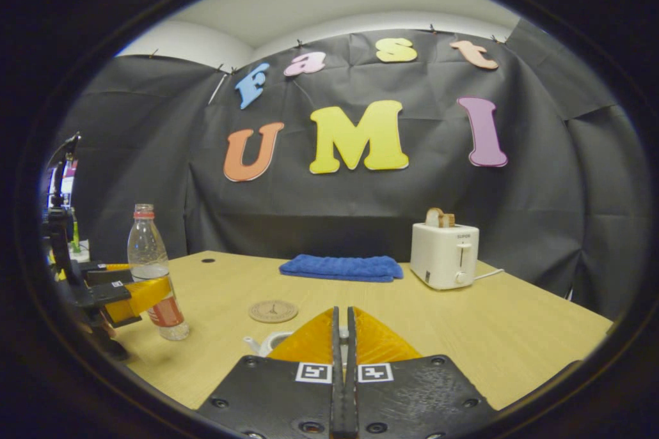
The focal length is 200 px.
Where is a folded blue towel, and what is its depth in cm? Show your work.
Location: (341, 268)
Edge pixels: (279, 266), (402, 269)
Size in the image = √((402 - 279)² + (269 - 266)²) = 123 px
Real size ≈ 36.6 cm
Depth = focal length · real size / size in the image = 200 · 36.6 / 123 = 59.5 cm
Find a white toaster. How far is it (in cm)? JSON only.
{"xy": [444, 255], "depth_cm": 41.2}
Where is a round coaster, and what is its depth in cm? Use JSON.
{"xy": [272, 310], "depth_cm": 33.0}
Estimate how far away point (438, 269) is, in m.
0.42
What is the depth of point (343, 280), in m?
0.54
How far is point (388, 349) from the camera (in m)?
0.08
